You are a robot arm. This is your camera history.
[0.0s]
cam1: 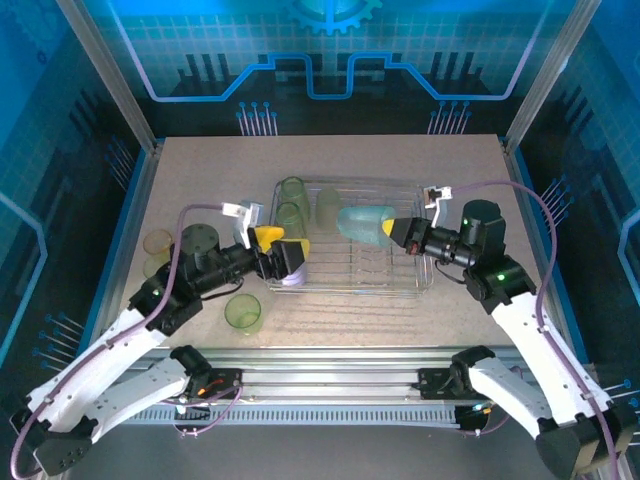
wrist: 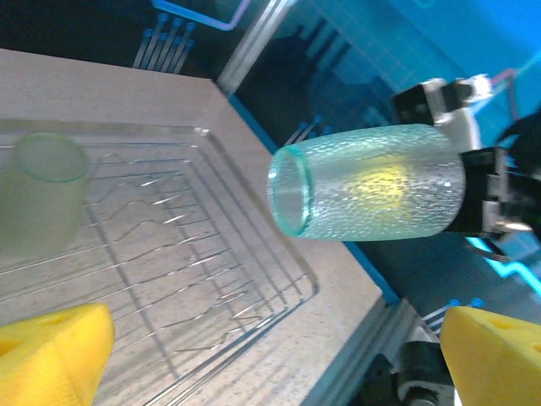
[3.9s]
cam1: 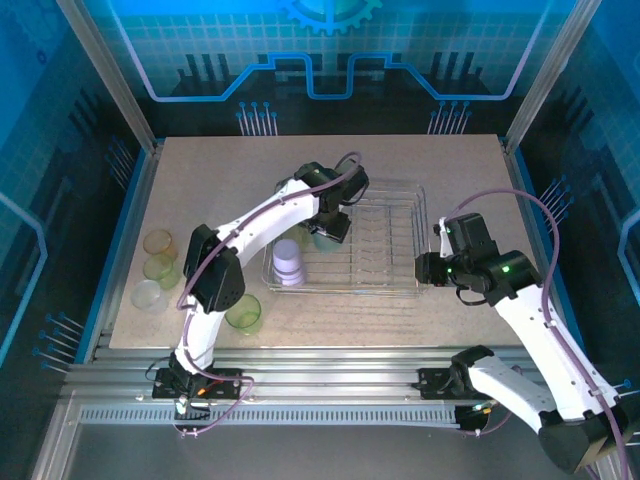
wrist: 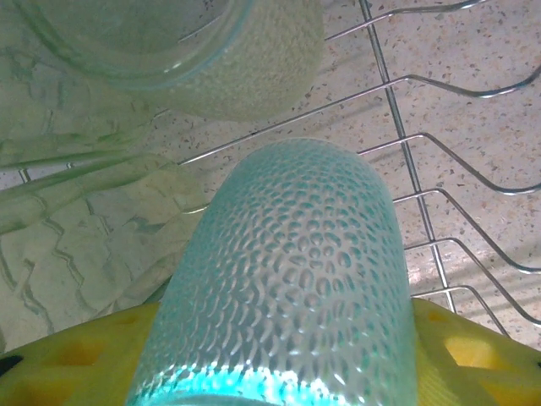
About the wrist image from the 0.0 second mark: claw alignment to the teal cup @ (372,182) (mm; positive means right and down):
51, -4
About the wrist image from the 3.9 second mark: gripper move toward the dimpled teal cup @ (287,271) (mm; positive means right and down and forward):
2, -32, -16
